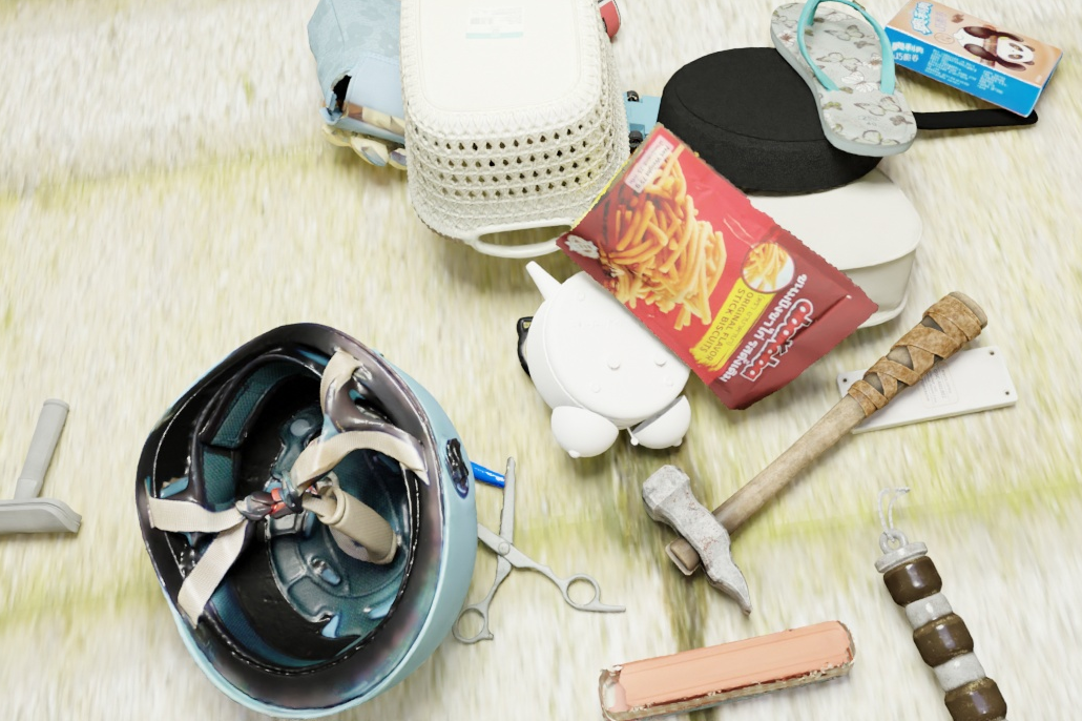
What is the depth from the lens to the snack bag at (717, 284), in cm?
71.3
